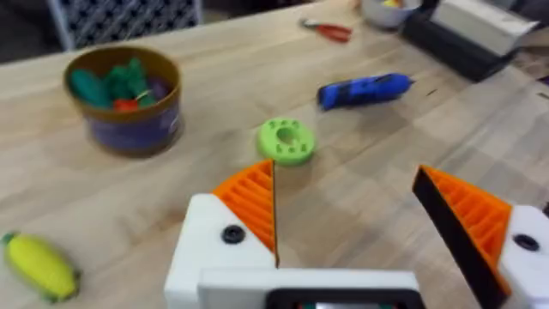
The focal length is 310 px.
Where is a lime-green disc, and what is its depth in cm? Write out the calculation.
Location: (285, 136)
Endpoints: (258, 137), (314, 145)
Span in pixels = √((314 - 258)² + (145 - 137)²) = 57 px
True span ≈ 8.6 cm
Distance = focal length × true span / span in pixels = 310 × 8.6 / 57 = 46.8 cm
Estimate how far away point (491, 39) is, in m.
0.702
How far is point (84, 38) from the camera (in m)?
1.425
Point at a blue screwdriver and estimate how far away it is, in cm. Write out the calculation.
Location: (366, 90)
Endpoints: (363, 77), (367, 103)
Span in pixels = √((367 - 363)² + (103 - 77)²) = 26 px
True span ≈ 4.7 cm
Distance = focal length × true span / span in pixels = 310 × 4.7 / 26 = 56.0 cm
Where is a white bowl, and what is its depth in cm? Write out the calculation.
Location: (386, 16)
Endpoints: (362, 14), (409, 14)
Span in pixels = 409 - 362 = 47 px
True span ≈ 11.7 cm
Distance = focal length × true span / span in pixels = 310 × 11.7 / 47 = 77.2 cm
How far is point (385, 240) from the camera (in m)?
0.417
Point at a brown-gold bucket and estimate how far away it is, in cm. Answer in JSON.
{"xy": [135, 132], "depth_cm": 38.7}
